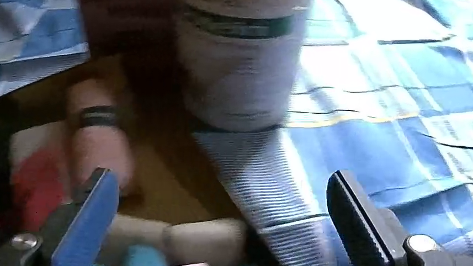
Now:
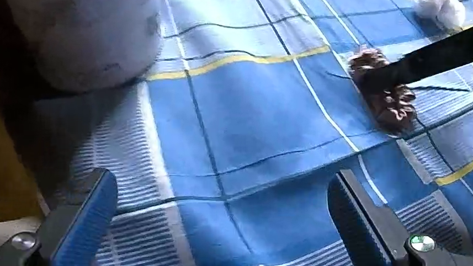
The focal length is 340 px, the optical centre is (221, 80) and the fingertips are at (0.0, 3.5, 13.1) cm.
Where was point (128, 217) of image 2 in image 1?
[283, 227]
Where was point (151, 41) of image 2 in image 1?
[288, 96]
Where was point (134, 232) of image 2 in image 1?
[288, 238]
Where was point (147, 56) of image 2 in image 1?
[283, 108]
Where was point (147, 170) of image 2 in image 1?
[295, 194]
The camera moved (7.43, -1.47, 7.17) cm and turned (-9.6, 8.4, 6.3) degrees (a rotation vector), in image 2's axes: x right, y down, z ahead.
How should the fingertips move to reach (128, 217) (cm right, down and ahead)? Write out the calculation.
Same point in image 1: (283, 227)
Lens distortion: too large to triangulate
Depth ≈ 18.2 cm
Right of the camera ≈ -5.5 cm
Down from the camera ≈ 8.0 cm
Offset = (right, down, depth) − fingertips = (-5.5, 8.0, 18.2) − (0.0, 3.5, 13.1) = (-5.5, 4.5, 5.1) cm
Between the fingers? no
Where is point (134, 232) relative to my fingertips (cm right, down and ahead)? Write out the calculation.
Same point in image 1: (288, 238)
Lens distortion: too large to triangulate
Depth ≈ 17.7 cm
Right of the camera ≈ -5.0 cm
Down from the camera ≈ 8.7 cm
Offset = (right, down, depth) − fingertips = (-5.0, 8.7, 17.7) − (0.0, 3.5, 13.1) = (-5.0, 5.2, 4.6) cm
Between the fingers? no
